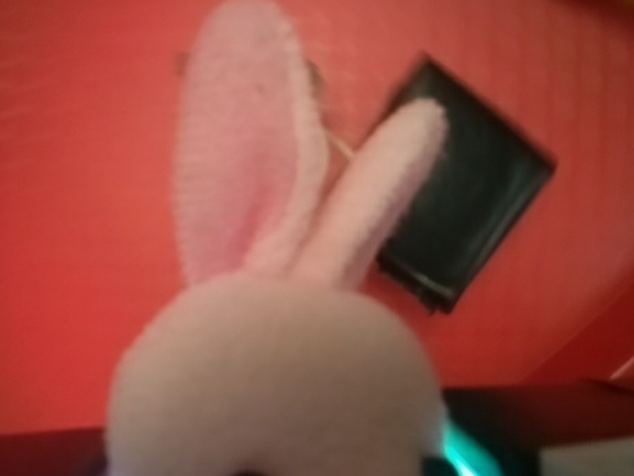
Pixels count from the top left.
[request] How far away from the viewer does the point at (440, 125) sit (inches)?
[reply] 4.6 inches, roughly.
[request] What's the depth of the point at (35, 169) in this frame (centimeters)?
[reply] About 14.0 centimeters.
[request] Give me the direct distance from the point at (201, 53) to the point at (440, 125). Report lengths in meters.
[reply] 0.072 meters
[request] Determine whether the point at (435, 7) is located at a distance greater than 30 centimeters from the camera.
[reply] No.
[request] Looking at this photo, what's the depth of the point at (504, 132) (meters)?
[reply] 0.118 meters or so.
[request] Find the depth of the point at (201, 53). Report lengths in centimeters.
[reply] 13.5 centimeters or so.
